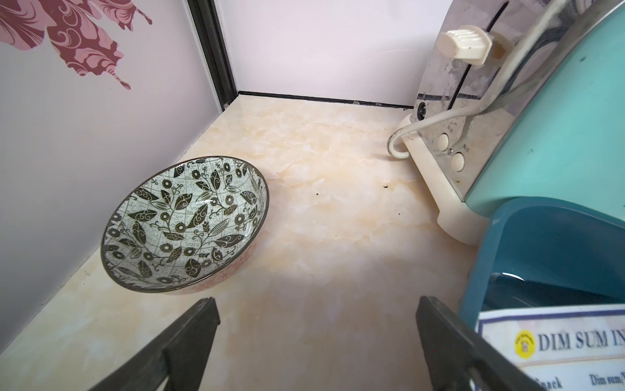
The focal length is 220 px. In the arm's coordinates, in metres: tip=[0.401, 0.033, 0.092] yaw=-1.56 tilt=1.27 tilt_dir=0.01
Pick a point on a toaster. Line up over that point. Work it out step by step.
Toaster: pixel (511, 129)
Spot straight below the gripper: (315, 354)
Offset right in the picture ~ 0.129 m
Offset up in the picture ~ 0.094 m
Picture right, in the arm's axes = (cos(yaw), sin(yaw)) = (cos(-1.56), sin(-1.56)) = (0.011, -1.000)
Picture up, in the arm's axes = (-sin(yaw), cos(yaw)) = (1.000, 0.011)
Move = offset right * picture right + offset up * picture up = 0.129 * (0.011, -1.000) + 0.094 * (1.000, 0.011) = (0.095, -0.128) m
Goal = tip + move = (0.401, 0.033) + (0.095, -0.128) = (0.496, -0.095) m
Distance to move = sqrt(0.095**2 + (-0.128)**2) = 0.159 m
Already lined up (within 0.02 m)? 0.159 >= 0.02, so no
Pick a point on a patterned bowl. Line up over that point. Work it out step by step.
Patterned bowl: pixel (183, 228)
Spot straight below the gripper: (315, 354)
Offset right in the picture ~ -0.122 m
Offset up in the picture ~ 0.087 m
Picture right, in the arm's axes = (cos(yaw), sin(yaw)) = (cos(-1.56), sin(-1.56)) = (0.011, -1.000)
Picture up, in the arm's axes = (-sin(yaw), cos(yaw)) = (1.000, 0.011)
Move = offset right * picture right + offset up * picture up = -0.122 * (0.011, -1.000) + 0.087 * (1.000, 0.011) = (0.086, 0.123) m
Goal = tip + move = (0.401, 0.033) + (0.086, 0.123) = (0.487, 0.156) m
Distance to move = sqrt(0.086**2 + 0.123**2) = 0.150 m
Already lined up (within 0.02 m)? 0.150 >= 0.02, so no
